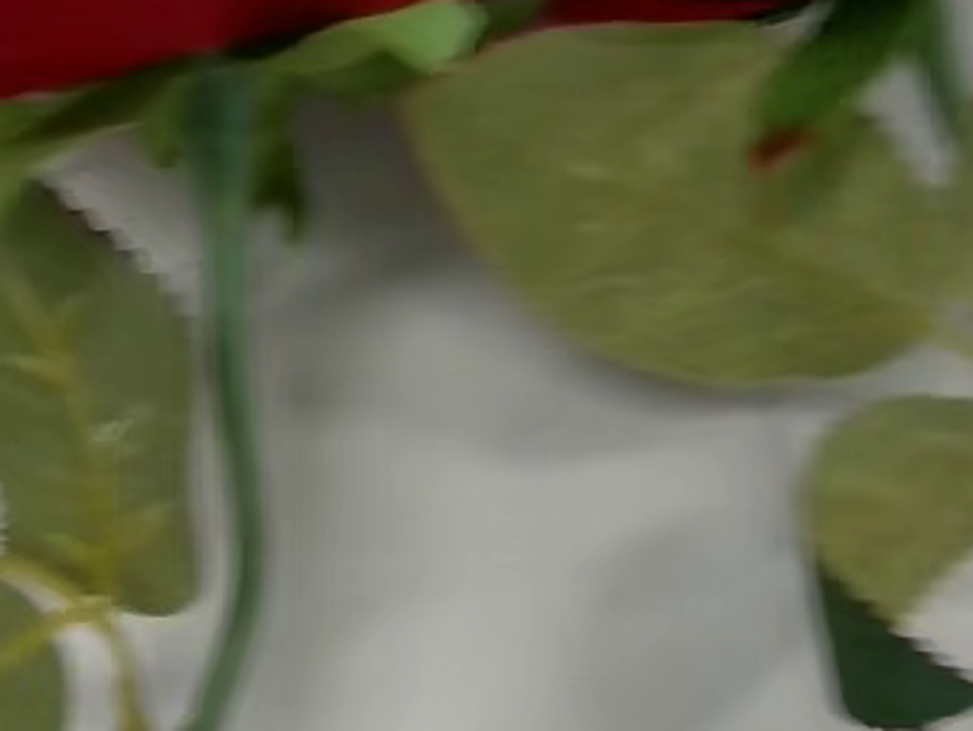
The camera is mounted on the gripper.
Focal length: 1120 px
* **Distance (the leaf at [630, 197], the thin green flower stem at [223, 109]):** 5.1 cm
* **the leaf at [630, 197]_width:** 6.0 cm
